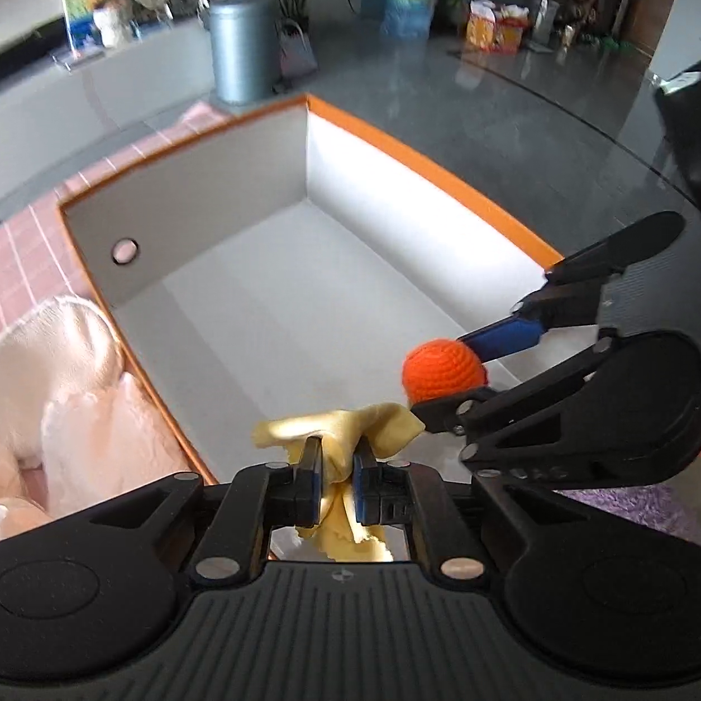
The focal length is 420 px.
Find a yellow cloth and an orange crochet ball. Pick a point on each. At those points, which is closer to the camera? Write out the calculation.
Yellow cloth: at (390, 427), depth ≈ 14.8 cm
Orange crochet ball: at (440, 366), depth ≈ 20.0 cm
Compare the depths: 14.8 < 20.0
Closer to the camera: yellow cloth
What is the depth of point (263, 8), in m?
1.02
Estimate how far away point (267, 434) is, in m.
0.14
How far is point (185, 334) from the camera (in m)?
0.28
